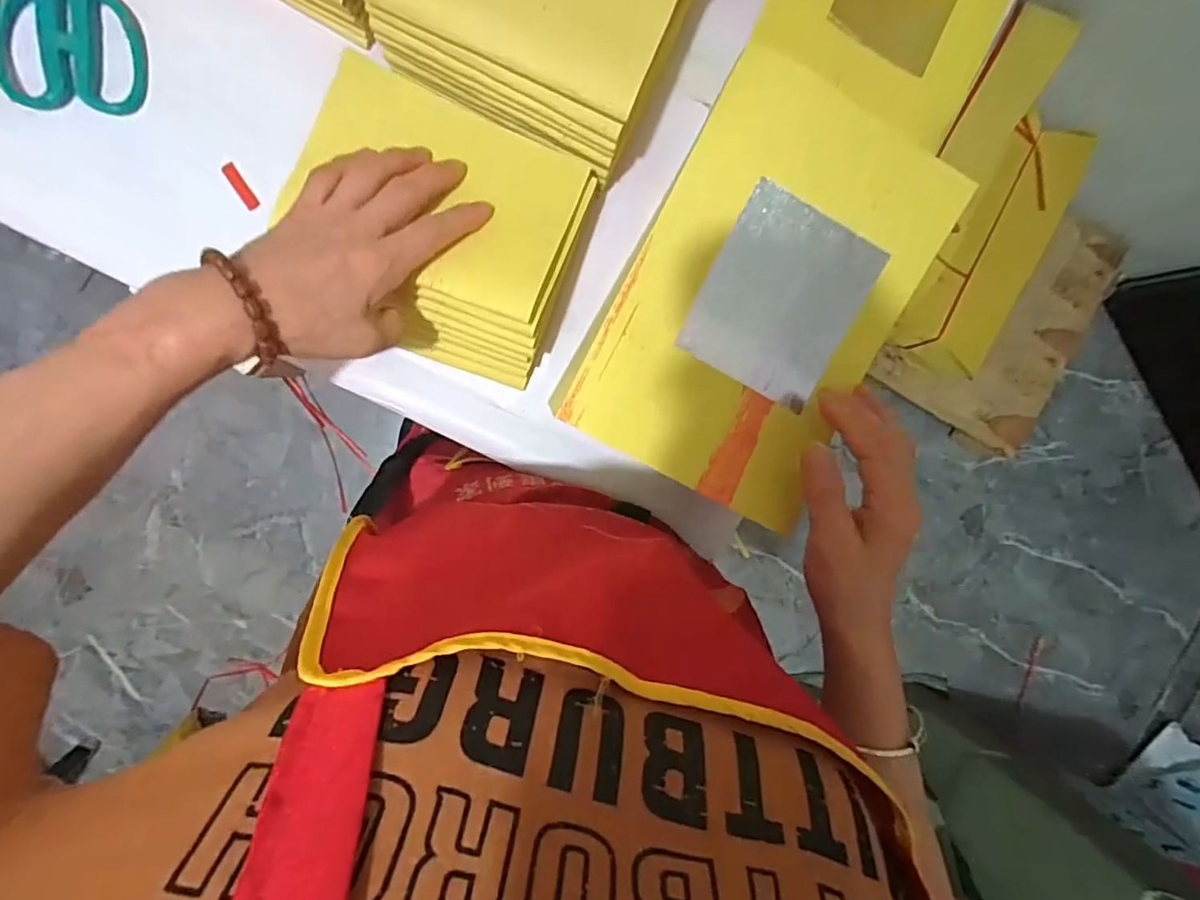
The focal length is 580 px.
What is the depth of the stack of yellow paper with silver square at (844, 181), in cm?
33.7
